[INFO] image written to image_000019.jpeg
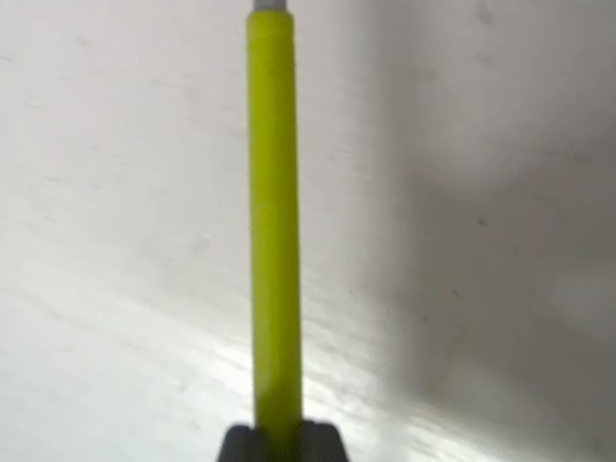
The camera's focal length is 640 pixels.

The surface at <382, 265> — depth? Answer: 12.5 centimeters
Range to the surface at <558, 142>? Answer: 10.9 centimeters
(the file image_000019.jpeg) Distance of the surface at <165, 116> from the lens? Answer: 13.2 centimeters
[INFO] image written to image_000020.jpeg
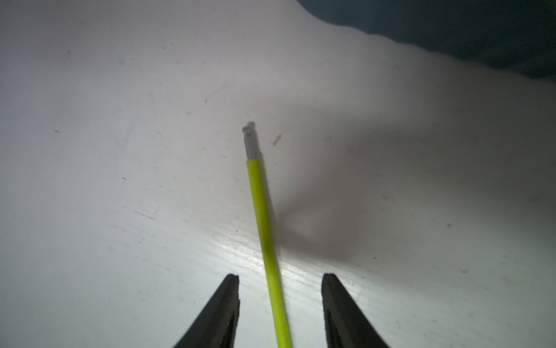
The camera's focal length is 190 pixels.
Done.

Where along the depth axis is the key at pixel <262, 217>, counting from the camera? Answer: 11.9 centimeters
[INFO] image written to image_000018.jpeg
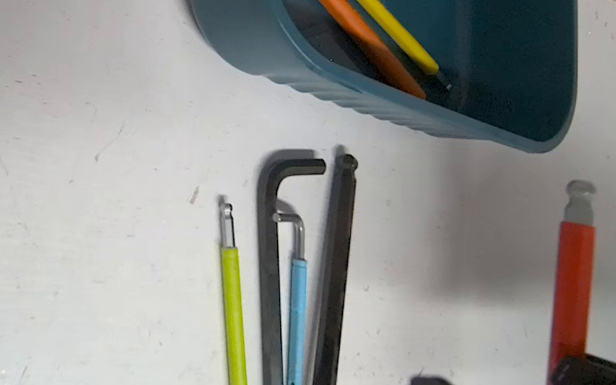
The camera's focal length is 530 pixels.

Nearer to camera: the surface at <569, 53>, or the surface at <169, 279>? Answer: the surface at <169, 279>
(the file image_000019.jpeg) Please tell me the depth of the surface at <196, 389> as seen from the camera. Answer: 14.5 centimeters
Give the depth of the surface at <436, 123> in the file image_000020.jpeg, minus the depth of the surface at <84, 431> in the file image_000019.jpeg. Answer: -5.4 centimeters
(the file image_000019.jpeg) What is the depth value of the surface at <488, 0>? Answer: 10.7 centimeters
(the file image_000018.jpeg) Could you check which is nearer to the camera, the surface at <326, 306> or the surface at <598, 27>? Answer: the surface at <326, 306>
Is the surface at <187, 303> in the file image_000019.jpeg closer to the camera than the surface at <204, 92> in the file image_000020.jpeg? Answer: no
